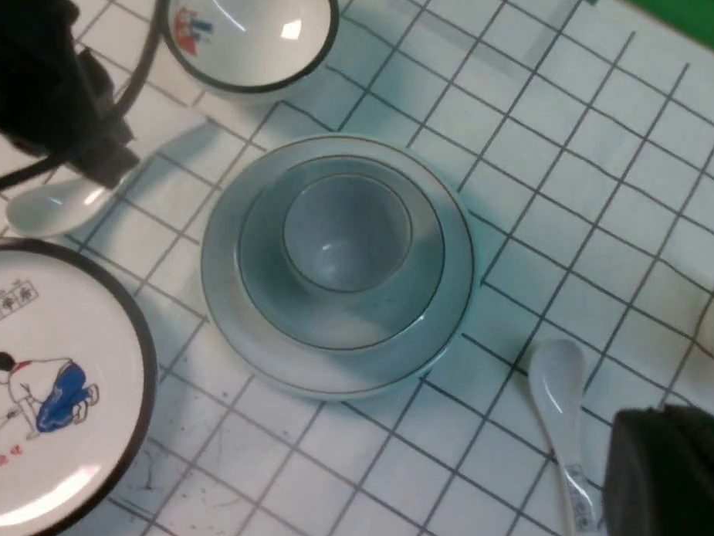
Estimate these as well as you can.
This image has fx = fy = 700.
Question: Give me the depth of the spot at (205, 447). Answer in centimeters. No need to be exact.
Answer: Depth: 44 centimeters.

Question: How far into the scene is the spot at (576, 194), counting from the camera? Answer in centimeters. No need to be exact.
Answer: That's 49 centimeters.

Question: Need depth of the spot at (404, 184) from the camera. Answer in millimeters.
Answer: Somewhere near 435 millimeters.

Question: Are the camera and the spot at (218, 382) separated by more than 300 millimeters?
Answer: Yes

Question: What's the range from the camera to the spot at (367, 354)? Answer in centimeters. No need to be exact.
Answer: About 44 centimeters from the camera.

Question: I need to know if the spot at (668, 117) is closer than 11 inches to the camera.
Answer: No

